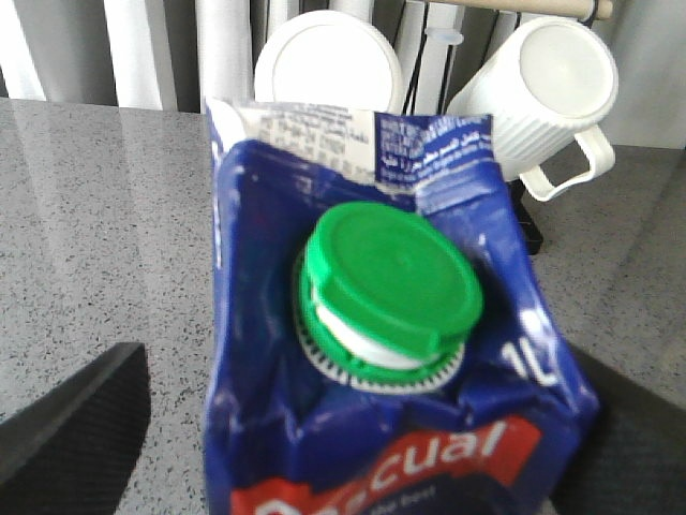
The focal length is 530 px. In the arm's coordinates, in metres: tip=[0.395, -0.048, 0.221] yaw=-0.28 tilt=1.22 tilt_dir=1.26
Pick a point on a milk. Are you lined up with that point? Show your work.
Milk: pixel (386, 355)
Going straight down, the gripper lands at: (341, 386)
Offset right in the picture ≈ 0.003 m
Offset up in the picture ≈ -0.017 m (as if seen from straight overhead; perspective puts the point's pixel above the landing spot)
Picture right, in the arm's axes = (cos(yaw), sin(yaw)) = (cos(-0.28), sin(-0.28)) = (0.961, -0.276)
Picture up, in the arm's axes = (-sin(yaw), cos(yaw)) = (0.276, 0.961)
Move = offset right × picture right + offset up × picture up = 0.003 × (0.961, -0.276) + (-0.017) × (0.276, 0.961) = (-0.002, -0.017) m
New position = tip + move = (0.395, -0.048) + (-0.002, -0.017) = (0.393, -0.065) m
Distance to move = √((-0.002)² + (-0.017)²) = 0.017 m
Lined up (within 0.02 m)? 0.017 < 0.02, so yes
